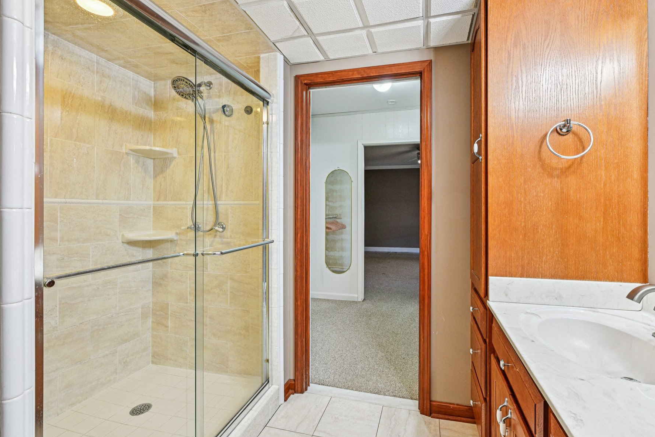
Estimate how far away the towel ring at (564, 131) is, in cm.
114.9
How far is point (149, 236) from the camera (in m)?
2.205
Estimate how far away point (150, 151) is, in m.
2.210
